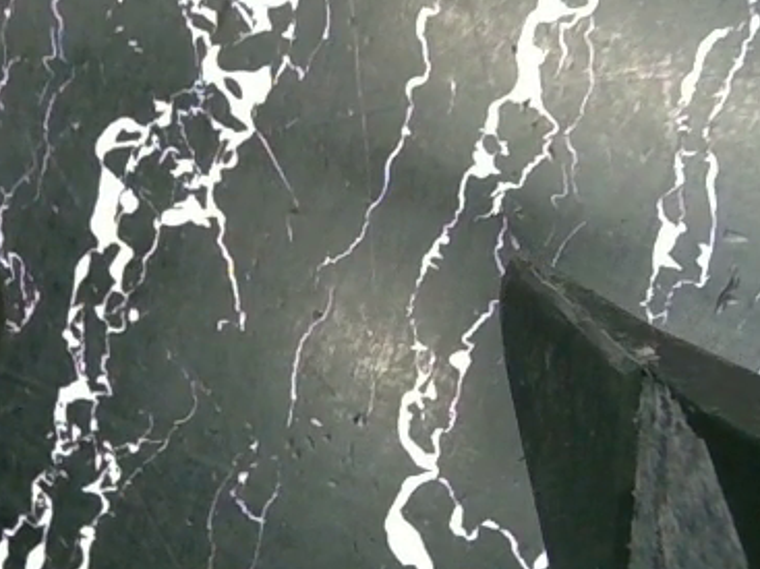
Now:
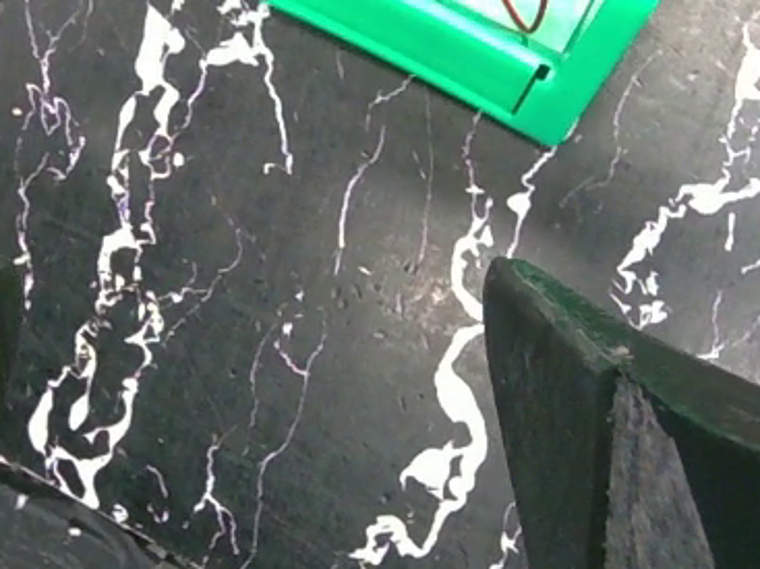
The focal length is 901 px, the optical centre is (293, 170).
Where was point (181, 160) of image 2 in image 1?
[136, 315]
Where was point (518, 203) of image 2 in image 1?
[459, 360]
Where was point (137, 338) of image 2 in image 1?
[94, 487]
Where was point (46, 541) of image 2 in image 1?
out of view
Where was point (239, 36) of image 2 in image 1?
[192, 198]
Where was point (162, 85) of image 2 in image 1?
[117, 244]
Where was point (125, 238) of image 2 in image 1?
[81, 390]
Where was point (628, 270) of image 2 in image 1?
hidden
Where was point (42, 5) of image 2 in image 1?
out of view
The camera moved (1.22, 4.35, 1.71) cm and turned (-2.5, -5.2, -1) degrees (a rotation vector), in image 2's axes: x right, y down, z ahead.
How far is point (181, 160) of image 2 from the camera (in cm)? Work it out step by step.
Match in image 1: (136, 315)
Lens distortion: small
Corrected for the turn = (136, 315) rotated by (2.5, 5.2, 1) degrees = (218, 271)
Shift in y = 271 - 160 = 111 px
Pixels from centre = 271 - 170 = 101 px
Depth = (focal length * move down - pixels from centre * move ahead) / shift = (901 * 4.35 - 101 * 1.71) / 111 = (3919.35 - 172.71) / 111 = 3746.64 / 111 = 33.8 cm
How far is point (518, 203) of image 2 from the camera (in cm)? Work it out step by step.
Match in image 1: (459, 360)
Lens distortion: small
Corrected for the turn = (459, 360) rotated by (2.5, 5.2, 1) degrees = (540, 326)
Shift in y = 326 - 203 = 123 px
Pixels from centre = 326 - 170 = 156 px
Depth = (focal length * move down - pixels from centre * move ahead) / shift = (901 * 4.35 - 156 * 1.71) / 123 = (3919.35 - 266.76) / 123 = 3652.59 / 123 = 29.7 cm
